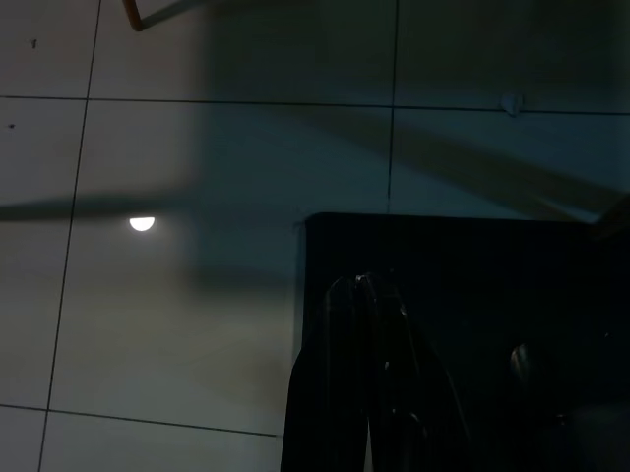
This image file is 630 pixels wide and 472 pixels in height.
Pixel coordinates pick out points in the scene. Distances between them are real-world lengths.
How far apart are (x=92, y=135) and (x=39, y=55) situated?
20.4cm

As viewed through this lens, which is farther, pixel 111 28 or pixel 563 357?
pixel 111 28

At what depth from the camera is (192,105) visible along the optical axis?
0.77 meters

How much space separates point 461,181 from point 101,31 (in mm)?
748

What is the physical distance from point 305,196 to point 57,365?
0.54 m

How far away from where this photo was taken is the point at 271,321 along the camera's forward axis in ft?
2.26

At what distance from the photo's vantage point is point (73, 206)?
0.75 m

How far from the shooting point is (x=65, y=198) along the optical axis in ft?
2.48

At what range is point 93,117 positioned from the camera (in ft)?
2.53

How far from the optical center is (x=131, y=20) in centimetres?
77.0

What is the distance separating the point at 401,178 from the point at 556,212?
0.870 feet

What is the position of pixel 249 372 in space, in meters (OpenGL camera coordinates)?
(-0.121, -0.231, -0.682)

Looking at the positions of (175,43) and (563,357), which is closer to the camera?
(563,357)

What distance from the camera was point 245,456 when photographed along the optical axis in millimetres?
667

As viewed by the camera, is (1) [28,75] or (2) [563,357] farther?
(1) [28,75]

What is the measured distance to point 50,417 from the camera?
709 mm

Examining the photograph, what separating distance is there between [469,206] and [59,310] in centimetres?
75.5

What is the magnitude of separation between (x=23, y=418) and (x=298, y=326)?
521 mm

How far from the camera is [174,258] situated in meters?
0.72

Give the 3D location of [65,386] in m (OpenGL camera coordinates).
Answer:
(-0.455, -0.269, -0.712)

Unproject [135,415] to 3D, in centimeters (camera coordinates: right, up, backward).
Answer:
(-32.2, -31.1, -69.4)
